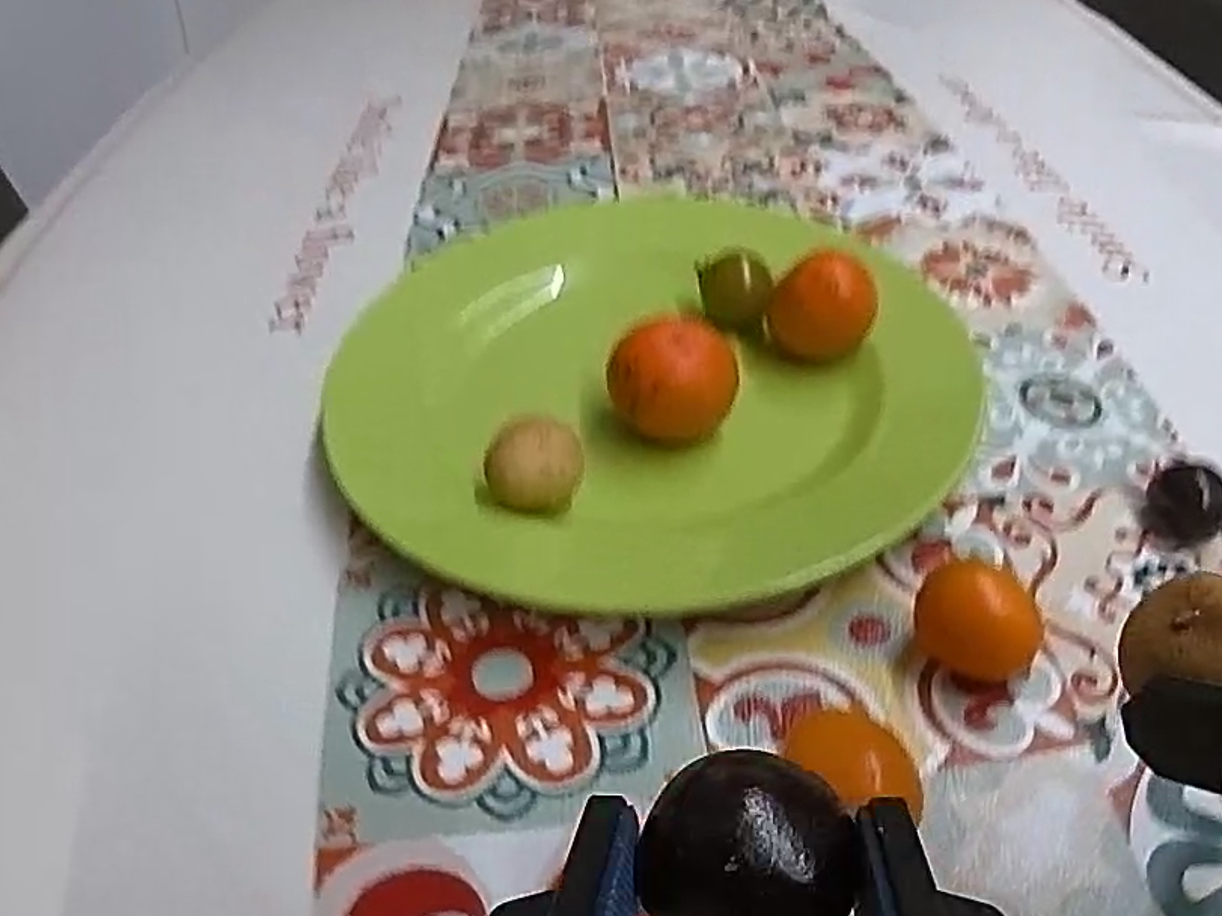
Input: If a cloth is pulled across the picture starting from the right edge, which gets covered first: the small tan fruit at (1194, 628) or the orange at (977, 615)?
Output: the small tan fruit
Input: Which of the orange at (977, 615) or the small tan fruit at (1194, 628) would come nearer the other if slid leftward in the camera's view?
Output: the small tan fruit
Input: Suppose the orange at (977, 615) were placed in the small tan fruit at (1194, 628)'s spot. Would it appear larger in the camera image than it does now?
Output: yes
